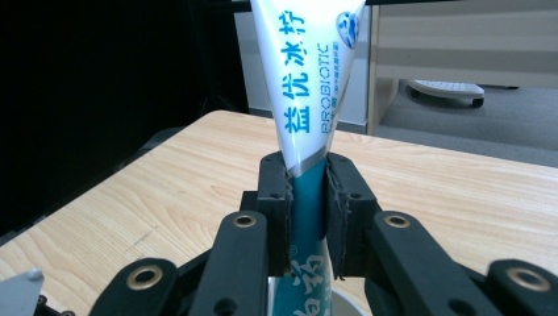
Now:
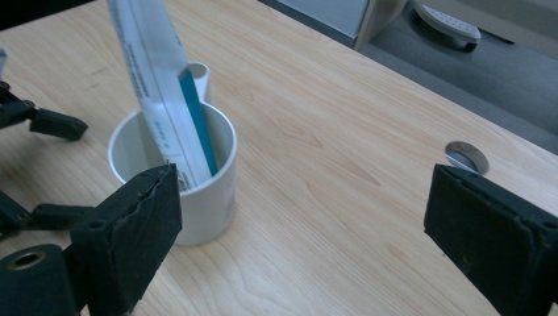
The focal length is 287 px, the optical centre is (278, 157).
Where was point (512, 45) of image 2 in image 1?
[517, 89]
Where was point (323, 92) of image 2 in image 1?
[395, 197]
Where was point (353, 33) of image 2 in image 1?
[362, 121]
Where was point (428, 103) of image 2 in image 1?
[522, 176]
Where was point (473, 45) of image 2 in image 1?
[480, 100]
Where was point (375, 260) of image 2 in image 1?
out of view
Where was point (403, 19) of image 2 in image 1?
[401, 96]
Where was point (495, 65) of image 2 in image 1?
[512, 111]
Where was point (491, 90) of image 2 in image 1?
[523, 134]
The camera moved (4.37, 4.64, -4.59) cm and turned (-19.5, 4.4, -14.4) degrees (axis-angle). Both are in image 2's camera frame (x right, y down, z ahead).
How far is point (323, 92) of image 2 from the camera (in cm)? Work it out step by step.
In image 1: (395, 197)
Lens distortion: small
With the camera's turn undone = (395, 197) rotated by (19.5, -4.4, 14.4) degrees = (369, 124)
Parallax in x = 369 - 323 = 46 px
Pixels from centre = 369 - 278 = 91 px
Depth = (focal length × move right - pixels from centre × move ahead) / parallax = (287 × 4.37 - 91 × (-4.59)) / 46 = (1254.19 - (-417.69)) / 46 = 1671.88 / 46 = 36.3 cm
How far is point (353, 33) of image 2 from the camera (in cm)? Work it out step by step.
In image 1: (362, 121)
Lens distortion: small
With the camera's turn undone = (362, 121) rotated by (19.5, -4.4, 14.4) degrees = (365, 38)
Parallax in x = 365 - 353 = 12 px
Pixels from centre = 365 - 278 = 87 px
Depth = (focal length × move right - pixels from centre × move ahead) / parallax = (287 × 4.37 - 87 × (-4.59)) / 12 = (1254.19 - (-399.33)) / 12 = 1653.52 / 12 = 137.8 cm
